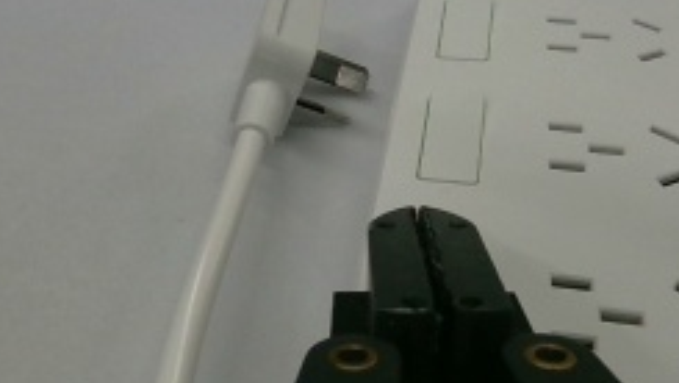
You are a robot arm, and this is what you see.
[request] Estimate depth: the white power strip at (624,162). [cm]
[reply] 13.3
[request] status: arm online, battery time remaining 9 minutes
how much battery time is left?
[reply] 9 minutes
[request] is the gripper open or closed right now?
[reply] the gripper looks closed, with its two black fingers pressed together or very nearly so.
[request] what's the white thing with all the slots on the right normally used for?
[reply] plugging in electrical devices
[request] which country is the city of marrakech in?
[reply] morocco
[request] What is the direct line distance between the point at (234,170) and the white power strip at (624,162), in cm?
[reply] 9.0
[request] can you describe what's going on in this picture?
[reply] a black two-finger gripper reaches in from the bottom of the view over a pale surface. on the right is a white power strip with rows of slots, and to the left of it is a white plug with its cord running down towards the bottom of the image.
